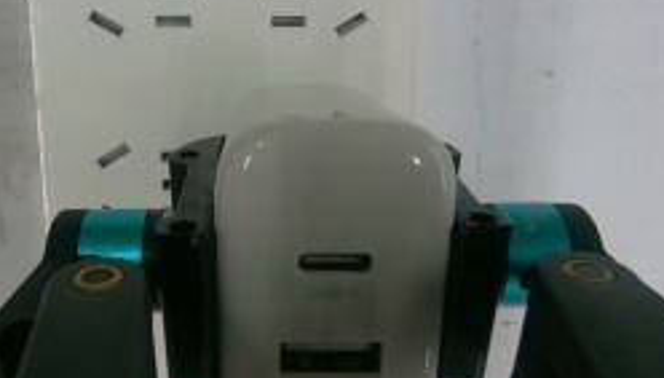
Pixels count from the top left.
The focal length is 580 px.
The white USB charger at pixel (325, 349) lies at roughly 8.8 centimeters from the camera.
Seen from the camera, point (293, 28) lies at a depth of 13.1 centimeters.
Along the camera's viewing axis, point (437, 373) is 9.5 centimeters out.
Point (630, 317) sits 7.2 centimeters from the camera.
